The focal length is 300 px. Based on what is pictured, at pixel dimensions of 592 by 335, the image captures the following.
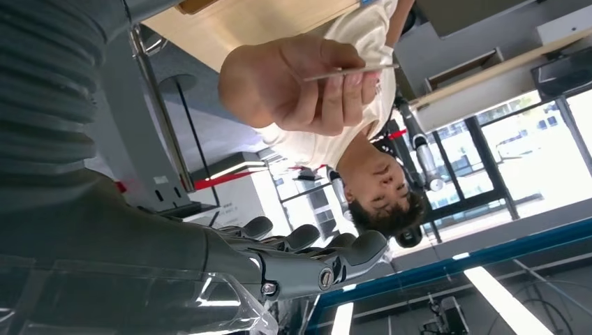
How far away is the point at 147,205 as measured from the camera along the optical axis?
3.714 feet

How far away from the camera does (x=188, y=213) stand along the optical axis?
1254mm

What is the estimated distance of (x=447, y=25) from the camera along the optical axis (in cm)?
34.3

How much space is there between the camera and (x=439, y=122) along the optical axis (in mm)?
2777

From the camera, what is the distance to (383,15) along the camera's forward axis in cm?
86.1

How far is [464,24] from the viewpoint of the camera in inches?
13.23

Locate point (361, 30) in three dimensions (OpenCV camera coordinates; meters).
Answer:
(0.191, -0.406, 0.863)

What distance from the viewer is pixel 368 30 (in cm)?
86.2

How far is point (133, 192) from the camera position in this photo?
1.15 metres

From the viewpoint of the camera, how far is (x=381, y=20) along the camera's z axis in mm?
872
